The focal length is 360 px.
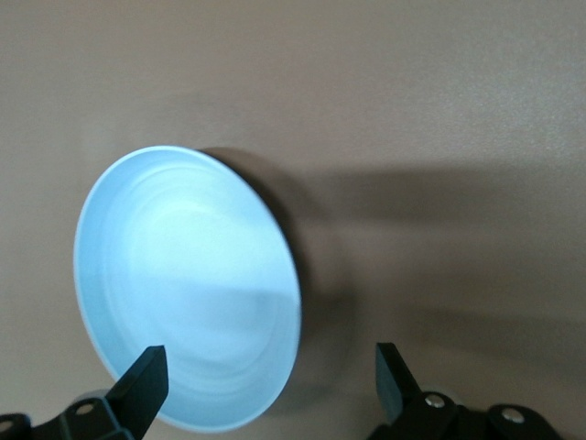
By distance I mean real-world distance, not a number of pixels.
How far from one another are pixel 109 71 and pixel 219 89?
106 millimetres

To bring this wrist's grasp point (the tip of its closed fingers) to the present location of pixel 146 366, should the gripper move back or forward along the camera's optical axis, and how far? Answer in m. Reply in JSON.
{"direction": "back", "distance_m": 0.035}

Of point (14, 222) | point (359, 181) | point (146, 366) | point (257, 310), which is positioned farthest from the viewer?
point (14, 222)

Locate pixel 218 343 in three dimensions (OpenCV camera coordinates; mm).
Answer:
(-56, 89, 259)

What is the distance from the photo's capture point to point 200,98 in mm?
243

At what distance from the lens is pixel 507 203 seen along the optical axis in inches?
6.90

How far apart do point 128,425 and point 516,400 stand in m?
0.192

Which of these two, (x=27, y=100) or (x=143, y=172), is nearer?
(x=143, y=172)

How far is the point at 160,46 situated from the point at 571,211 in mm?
268

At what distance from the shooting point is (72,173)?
1.025 feet

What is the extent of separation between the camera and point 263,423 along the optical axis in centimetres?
26.8

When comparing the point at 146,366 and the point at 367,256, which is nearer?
the point at 146,366

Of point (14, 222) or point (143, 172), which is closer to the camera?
point (143, 172)

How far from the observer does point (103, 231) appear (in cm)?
27.8

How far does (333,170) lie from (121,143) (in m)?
0.179

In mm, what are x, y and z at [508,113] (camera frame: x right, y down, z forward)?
(102, -52, 168)

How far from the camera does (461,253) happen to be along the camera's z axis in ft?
0.621

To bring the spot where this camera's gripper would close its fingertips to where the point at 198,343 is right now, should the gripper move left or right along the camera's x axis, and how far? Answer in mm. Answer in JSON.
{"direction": "left", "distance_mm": 63}

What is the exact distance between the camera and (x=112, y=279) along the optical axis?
0.288 metres

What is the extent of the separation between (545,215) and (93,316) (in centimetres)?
32.0

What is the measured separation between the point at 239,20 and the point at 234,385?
0.798 ft

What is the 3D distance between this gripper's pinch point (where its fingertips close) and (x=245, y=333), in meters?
0.088

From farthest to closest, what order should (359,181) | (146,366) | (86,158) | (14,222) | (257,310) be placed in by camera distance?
(14,222) → (86,158) → (257,310) → (359,181) → (146,366)

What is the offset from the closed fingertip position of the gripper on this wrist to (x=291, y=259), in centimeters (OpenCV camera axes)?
(0.8, -3.5, 6.2)

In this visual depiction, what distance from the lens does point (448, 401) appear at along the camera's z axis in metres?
0.102

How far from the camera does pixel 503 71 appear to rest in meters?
0.165

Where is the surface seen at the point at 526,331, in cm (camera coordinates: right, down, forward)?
(12.0, 5.7, 18.2)
